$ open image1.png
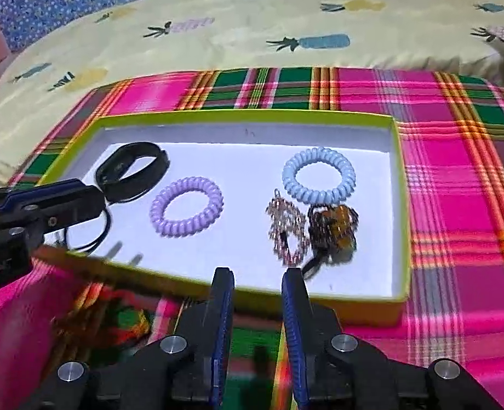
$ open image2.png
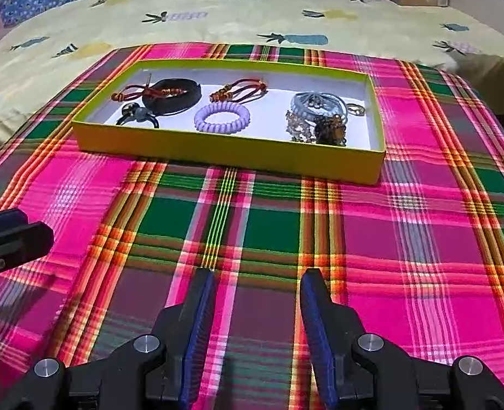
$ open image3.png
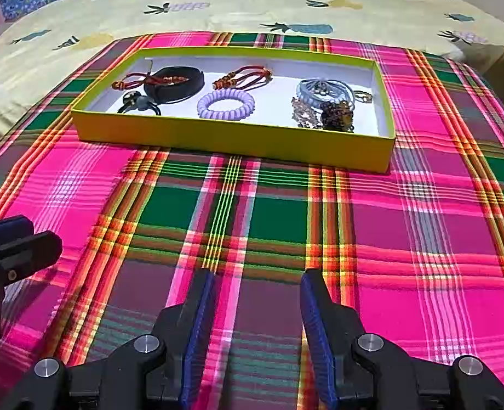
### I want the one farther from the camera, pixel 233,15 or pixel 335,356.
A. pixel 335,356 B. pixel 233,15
B

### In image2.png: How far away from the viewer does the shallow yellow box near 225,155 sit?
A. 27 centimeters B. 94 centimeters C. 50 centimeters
A

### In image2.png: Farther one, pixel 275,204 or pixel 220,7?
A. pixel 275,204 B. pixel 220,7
B

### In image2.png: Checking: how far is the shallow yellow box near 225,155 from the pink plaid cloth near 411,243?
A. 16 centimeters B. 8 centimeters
A

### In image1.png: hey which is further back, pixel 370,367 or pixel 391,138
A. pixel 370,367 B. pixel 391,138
B

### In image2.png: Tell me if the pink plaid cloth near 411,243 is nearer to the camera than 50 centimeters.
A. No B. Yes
B

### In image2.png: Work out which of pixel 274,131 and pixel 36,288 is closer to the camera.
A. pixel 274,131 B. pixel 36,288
B

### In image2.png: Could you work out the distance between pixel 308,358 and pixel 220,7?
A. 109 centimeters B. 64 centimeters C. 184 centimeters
A

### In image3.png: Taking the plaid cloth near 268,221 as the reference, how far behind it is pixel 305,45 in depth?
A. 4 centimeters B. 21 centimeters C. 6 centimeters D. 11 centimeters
B

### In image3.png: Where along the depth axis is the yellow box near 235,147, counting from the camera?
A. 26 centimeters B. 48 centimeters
A

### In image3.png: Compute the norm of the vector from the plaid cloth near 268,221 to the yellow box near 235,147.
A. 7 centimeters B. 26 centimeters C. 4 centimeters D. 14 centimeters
A

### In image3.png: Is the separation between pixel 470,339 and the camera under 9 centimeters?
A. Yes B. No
B

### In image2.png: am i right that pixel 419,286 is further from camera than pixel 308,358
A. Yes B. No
A

